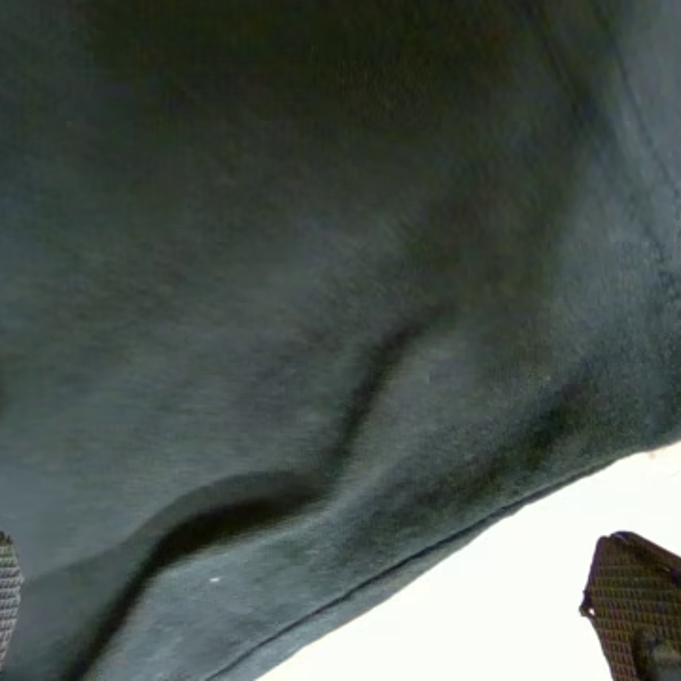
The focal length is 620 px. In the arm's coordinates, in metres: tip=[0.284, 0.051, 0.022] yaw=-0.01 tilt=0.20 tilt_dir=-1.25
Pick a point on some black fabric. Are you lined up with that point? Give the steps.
Black fabric: pixel (209, 286)
Where the gripper would land: (293, 431)
Offset right in the picture ~ -0.013 m
Offset up in the picture ~ 0.033 m
Picture right, in the arm's axes = (cos(yaw), sin(yaw)) = (cos(-0.01), sin(-0.01)) = (1.000, -0.010)
Picture up, in the arm's axes = (-sin(yaw), cos(yaw)) = (0.010, 1.000)
Move = offset right * picture right + offset up * picture up = -0.013 * (1.000, -0.010) + 0.033 * (0.010, 1.000) = (-0.013, 0.033) m
Target = tip + move = (0.284, 0.051) + (-0.013, 0.033) = (0.271, 0.084) m
Length of the move = sqrt((-0.013)**2 + 0.033**2) = 0.035 m
Lined up (within 0.02 m)? 0.035 >= 0.02, so no
